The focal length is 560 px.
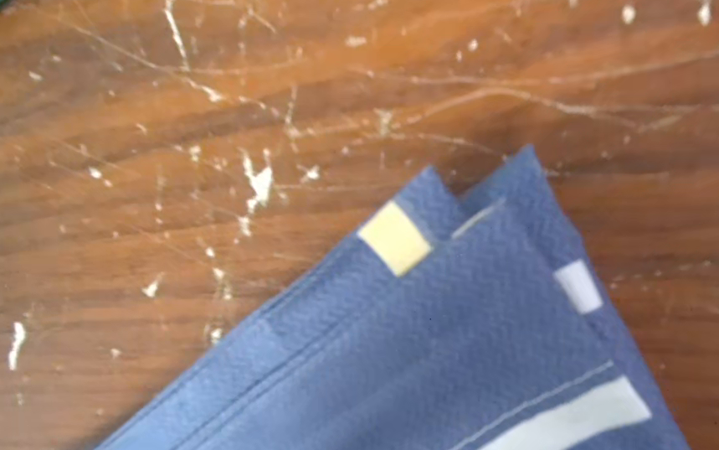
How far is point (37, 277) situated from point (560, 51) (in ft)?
0.480

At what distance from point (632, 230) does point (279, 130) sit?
0.262 ft

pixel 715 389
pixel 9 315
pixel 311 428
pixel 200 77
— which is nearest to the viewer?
pixel 715 389

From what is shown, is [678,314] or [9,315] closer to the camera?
[678,314]

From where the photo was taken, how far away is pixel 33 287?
0.169 metres

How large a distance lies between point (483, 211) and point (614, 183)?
1.01 inches

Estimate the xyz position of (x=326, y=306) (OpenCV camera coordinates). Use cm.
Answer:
(-0.6, 1.7, 12.1)

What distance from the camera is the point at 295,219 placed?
13.3 centimetres

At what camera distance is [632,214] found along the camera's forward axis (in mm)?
101

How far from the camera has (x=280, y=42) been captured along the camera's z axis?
13.7cm

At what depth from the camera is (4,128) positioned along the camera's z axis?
0.570 ft

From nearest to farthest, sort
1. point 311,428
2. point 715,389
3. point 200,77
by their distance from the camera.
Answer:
point 715,389, point 311,428, point 200,77

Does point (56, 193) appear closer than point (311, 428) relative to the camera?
No

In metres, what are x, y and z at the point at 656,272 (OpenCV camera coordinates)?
(0.056, 0.008, 0.099)

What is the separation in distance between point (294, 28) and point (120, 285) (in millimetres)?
76

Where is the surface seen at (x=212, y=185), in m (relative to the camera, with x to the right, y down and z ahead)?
(-0.034, -0.008, 0.144)

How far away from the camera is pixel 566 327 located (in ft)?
0.318

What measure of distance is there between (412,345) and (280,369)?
0.033 metres

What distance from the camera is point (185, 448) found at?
138 millimetres

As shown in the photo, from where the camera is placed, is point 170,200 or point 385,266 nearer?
point 385,266

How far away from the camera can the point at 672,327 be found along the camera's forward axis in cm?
9.7

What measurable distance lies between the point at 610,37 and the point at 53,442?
0.170m

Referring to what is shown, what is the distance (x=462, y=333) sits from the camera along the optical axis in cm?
10.6
